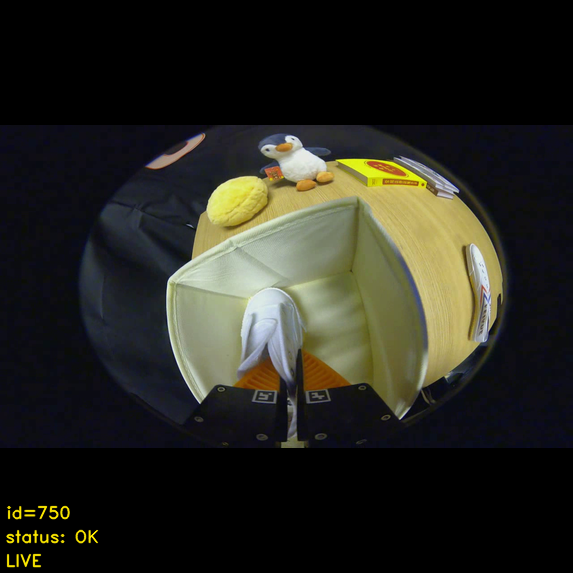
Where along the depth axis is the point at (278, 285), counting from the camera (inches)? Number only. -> 9
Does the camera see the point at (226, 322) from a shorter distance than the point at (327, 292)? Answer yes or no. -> Yes.
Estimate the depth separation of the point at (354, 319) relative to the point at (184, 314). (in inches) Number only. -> 3
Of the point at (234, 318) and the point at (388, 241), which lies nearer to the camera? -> point at (388, 241)
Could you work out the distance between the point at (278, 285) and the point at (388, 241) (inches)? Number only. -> 7
